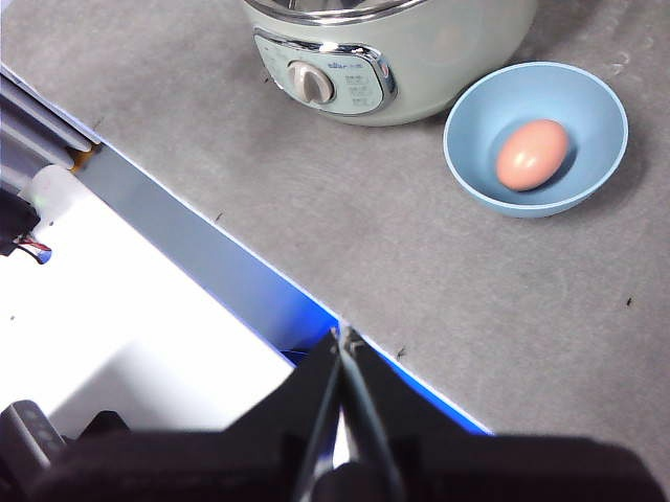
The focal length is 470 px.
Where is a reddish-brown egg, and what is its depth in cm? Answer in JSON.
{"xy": [533, 154], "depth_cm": 34.2}
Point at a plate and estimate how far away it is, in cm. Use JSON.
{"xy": [471, 116], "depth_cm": 36.5}
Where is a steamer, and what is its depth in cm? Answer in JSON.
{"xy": [419, 53], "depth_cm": 33.1}
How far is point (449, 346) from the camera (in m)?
0.35
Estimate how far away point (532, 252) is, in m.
0.36
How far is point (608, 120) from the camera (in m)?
0.33
